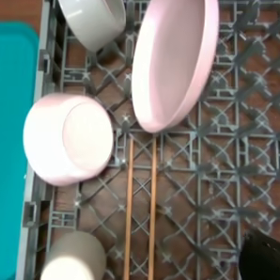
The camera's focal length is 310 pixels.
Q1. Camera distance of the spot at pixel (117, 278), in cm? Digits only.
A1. 41.4

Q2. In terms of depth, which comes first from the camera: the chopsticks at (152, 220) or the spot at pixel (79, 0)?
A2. spot at pixel (79, 0)

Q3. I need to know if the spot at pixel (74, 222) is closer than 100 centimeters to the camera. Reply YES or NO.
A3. YES.

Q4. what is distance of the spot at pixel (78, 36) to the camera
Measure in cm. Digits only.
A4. 36.4

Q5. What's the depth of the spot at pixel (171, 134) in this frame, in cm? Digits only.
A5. 44.9

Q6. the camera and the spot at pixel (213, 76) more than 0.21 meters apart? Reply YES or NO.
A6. YES.

